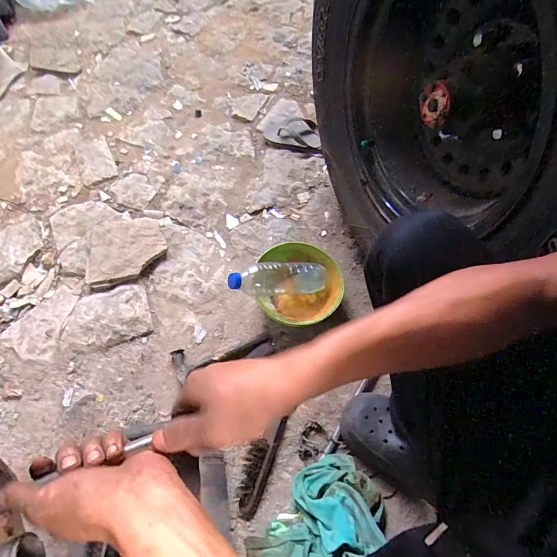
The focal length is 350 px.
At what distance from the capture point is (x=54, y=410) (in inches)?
26.93

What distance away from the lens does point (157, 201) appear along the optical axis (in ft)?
3.094

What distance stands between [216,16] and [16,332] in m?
1.302

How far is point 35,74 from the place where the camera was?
117.5 centimetres

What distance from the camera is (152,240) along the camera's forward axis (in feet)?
2.771

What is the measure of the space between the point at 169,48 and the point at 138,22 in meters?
0.177

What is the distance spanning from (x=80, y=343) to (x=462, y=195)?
79.0 cm

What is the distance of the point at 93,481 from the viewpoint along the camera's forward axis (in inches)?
9.53

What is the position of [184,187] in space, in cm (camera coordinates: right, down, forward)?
(-25.9, -25.2, 96.4)

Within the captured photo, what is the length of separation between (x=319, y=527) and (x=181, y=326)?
45.7cm

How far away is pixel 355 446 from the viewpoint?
0.623 meters

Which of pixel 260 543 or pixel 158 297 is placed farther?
pixel 158 297

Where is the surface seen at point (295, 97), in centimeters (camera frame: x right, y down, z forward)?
(5.5, -59.4, 114.4)

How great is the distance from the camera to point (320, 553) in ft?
1.588

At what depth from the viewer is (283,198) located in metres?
0.930

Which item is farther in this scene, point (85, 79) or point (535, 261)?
point (85, 79)

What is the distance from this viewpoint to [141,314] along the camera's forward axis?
2.540 feet

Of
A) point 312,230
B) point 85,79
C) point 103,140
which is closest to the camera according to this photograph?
point 312,230

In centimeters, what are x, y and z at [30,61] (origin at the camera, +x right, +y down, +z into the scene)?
(-85.1, -74.3, 119.7)

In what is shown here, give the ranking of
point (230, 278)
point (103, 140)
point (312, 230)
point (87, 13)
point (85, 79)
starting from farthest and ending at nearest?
point (87, 13), point (85, 79), point (103, 140), point (312, 230), point (230, 278)

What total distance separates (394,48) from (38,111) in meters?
1.093

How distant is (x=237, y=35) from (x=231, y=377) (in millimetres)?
1378
